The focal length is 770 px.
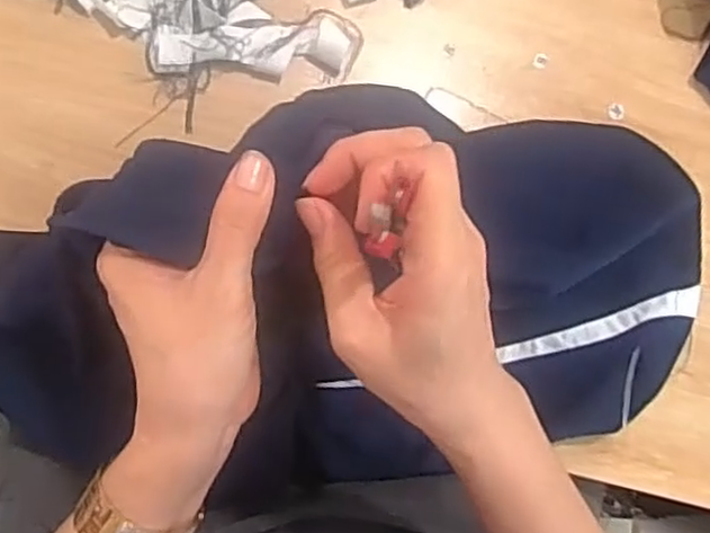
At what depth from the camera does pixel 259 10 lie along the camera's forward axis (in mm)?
527

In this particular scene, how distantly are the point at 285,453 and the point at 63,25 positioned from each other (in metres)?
0.32

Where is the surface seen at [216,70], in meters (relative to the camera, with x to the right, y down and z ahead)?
(-0.095, -0.134, 0.526)

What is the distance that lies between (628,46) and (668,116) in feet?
0.19

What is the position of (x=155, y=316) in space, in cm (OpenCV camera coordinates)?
(-7.9, 2.0, 30.0)

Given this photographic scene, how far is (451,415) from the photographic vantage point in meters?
0.30

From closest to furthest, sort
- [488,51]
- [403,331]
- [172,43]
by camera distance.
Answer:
[403,331] → [172,43] → [488,51]

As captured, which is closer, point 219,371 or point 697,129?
point 219,371

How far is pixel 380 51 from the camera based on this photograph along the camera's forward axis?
547 mm

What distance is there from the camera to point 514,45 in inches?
22.27

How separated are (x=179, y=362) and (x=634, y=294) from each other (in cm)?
35.7

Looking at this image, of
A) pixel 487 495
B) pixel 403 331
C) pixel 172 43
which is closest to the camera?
pixel 403 331

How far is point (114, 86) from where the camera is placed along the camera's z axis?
1.698ft

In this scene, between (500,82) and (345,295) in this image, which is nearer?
(345,295)

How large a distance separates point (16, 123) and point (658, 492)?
50.6 cm

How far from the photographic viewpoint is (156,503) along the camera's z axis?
0.31 m

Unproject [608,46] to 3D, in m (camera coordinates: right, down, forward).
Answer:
(0.183, -0.159, 0.573)

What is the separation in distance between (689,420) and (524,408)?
10.98 inches

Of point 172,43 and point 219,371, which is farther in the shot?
point 172,43

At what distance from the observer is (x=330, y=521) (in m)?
0.49

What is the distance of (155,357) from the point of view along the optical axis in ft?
0.98

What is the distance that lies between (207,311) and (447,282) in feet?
0.30

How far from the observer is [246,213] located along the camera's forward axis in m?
0.30
